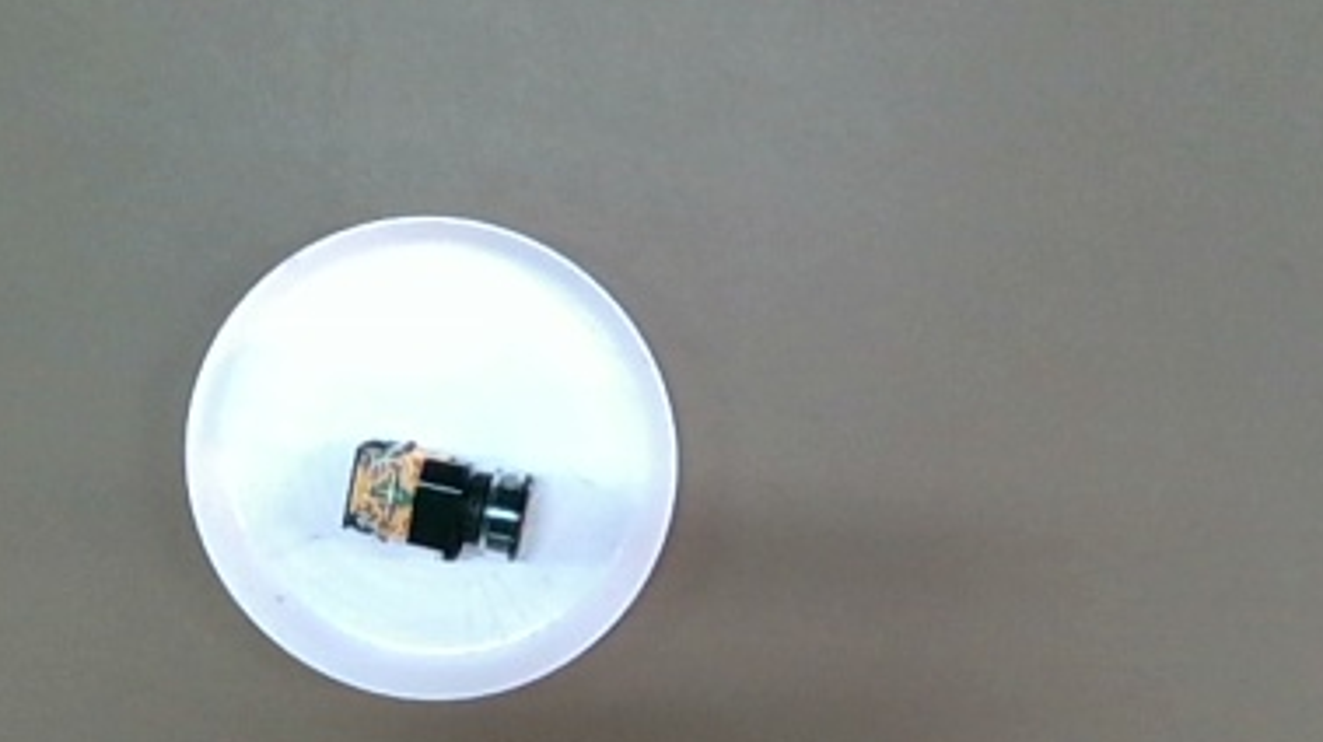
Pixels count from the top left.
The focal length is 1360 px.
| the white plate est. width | 18.6 cm |
